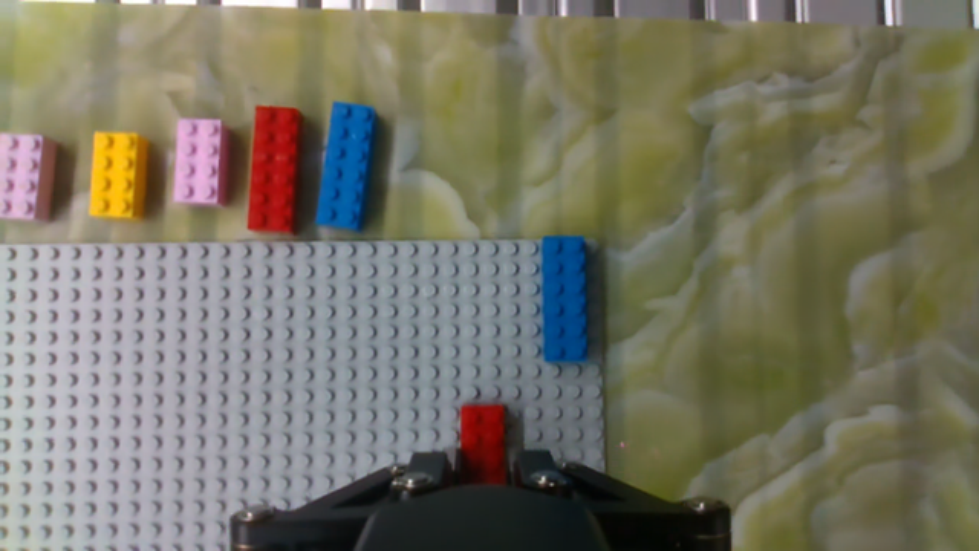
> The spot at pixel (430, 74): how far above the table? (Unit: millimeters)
approx. 0 millimetres
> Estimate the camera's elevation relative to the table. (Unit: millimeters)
approx. 272 millimetres
